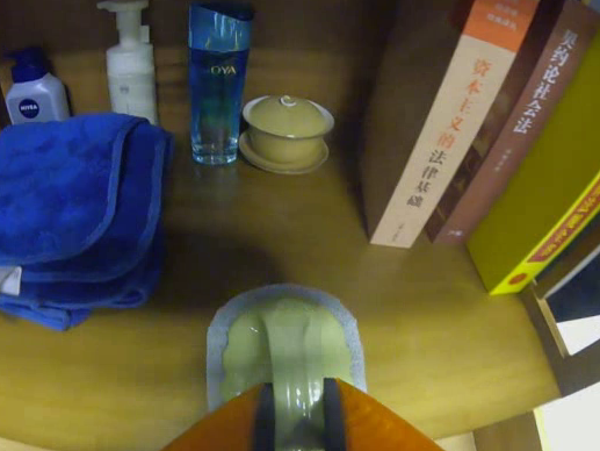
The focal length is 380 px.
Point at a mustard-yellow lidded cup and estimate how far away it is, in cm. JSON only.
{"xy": [286, 128], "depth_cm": 30.3}
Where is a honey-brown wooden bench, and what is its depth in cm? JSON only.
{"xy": [99, 364], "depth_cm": 20.4}
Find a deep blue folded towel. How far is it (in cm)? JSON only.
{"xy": [53, 214], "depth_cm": 20.1}
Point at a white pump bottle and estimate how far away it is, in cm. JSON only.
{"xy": [130, 65], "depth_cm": 26.9}
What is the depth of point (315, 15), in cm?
28.5
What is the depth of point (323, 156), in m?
0.358
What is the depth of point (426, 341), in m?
0.252
